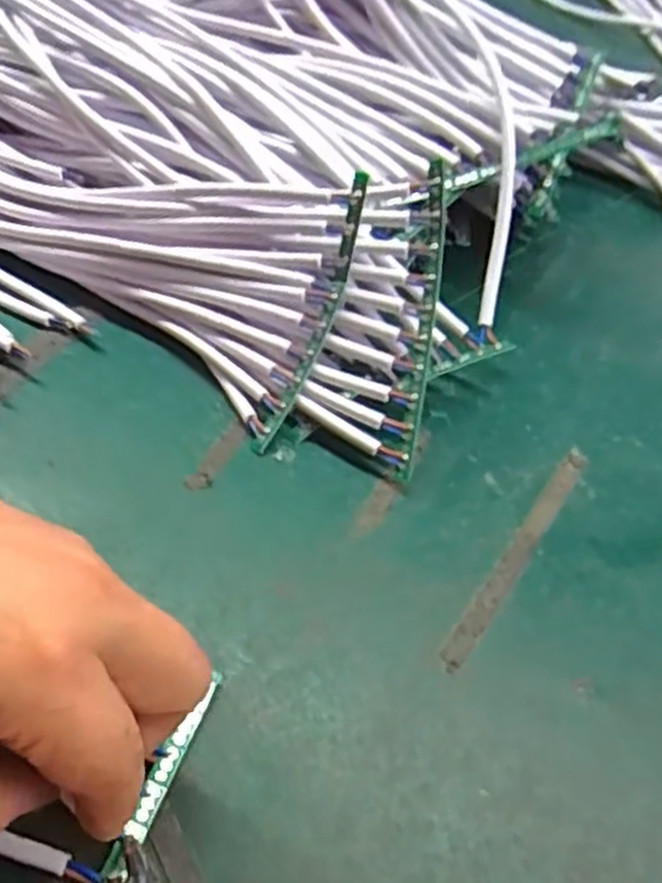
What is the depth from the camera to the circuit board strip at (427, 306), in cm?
33.8
